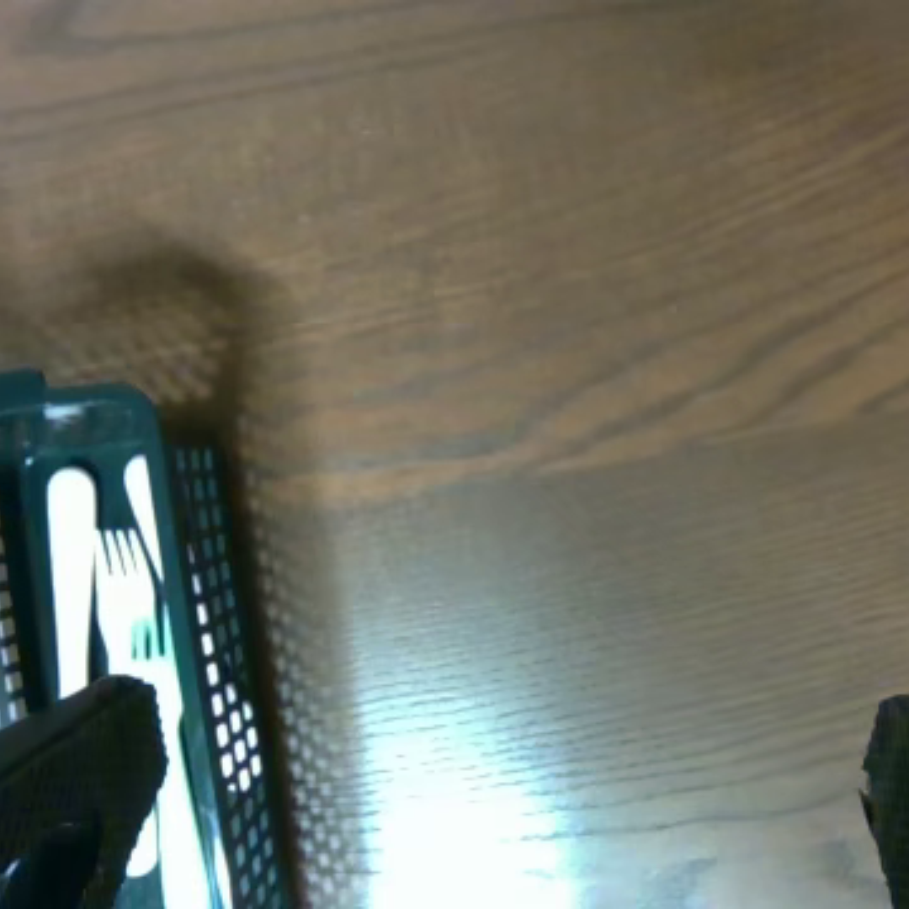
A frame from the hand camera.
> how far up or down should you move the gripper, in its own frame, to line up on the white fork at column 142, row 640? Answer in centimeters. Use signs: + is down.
16.1
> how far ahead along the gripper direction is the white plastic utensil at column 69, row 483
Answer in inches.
10.3
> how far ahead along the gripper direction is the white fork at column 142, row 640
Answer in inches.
9.0
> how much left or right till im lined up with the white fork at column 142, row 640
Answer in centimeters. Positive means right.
-16.7
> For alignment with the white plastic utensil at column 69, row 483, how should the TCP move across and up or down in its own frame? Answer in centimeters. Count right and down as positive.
(-20.4, 9.9)
